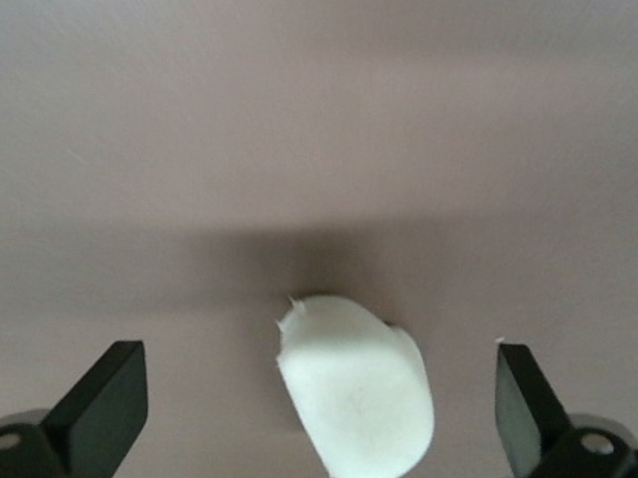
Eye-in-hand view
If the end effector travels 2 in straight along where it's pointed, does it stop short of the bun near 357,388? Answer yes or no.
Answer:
No.
